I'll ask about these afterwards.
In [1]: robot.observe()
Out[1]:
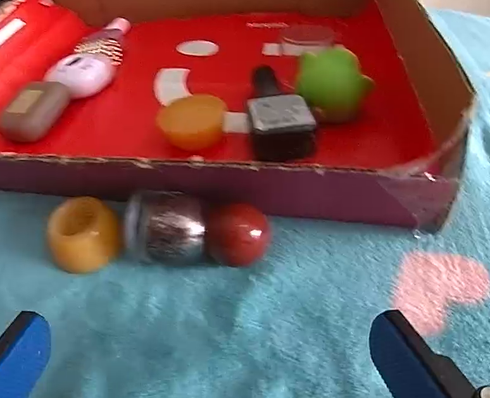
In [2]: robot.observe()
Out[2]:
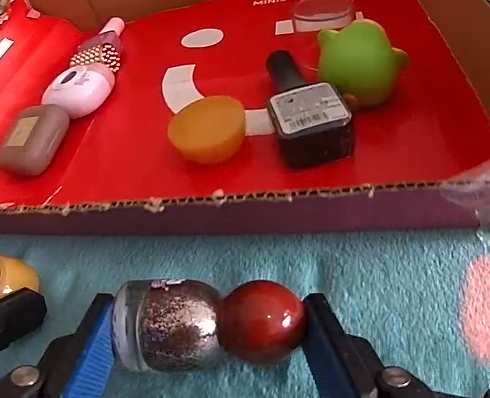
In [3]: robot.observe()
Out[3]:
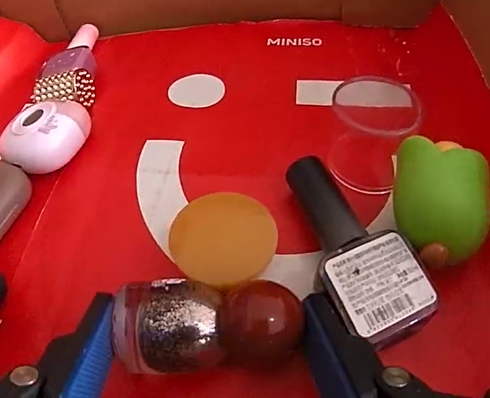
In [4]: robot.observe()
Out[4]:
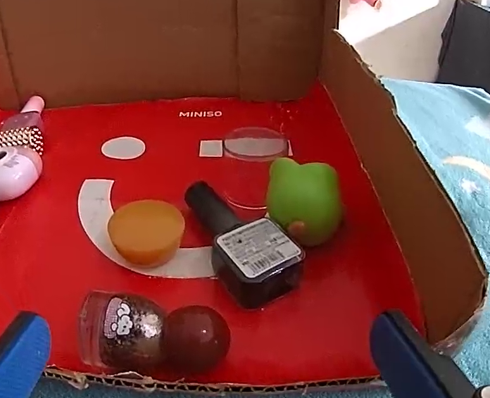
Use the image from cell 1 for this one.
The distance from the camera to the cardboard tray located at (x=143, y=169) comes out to 14.9 cm.
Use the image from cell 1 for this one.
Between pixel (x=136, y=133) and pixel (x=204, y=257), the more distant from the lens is pixel (x=136, y=133).
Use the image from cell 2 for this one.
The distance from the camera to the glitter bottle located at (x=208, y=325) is 10.5 cm.
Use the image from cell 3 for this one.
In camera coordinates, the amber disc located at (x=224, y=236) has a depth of 13.0 cm.
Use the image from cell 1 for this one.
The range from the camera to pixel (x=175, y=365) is 13.0 cm.
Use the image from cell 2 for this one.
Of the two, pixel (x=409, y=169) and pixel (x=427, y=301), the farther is pixel (x=409, y=169).
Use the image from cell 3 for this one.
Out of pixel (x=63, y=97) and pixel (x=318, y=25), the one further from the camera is pixel (x=318, y=25).
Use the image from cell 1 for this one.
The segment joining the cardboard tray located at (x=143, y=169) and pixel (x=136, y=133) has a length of 8.6 cm.
